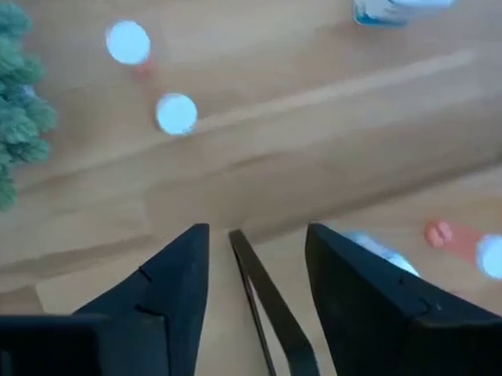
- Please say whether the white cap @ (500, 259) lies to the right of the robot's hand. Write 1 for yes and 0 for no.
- 1
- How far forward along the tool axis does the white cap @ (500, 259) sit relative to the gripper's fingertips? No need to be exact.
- 11 cm.
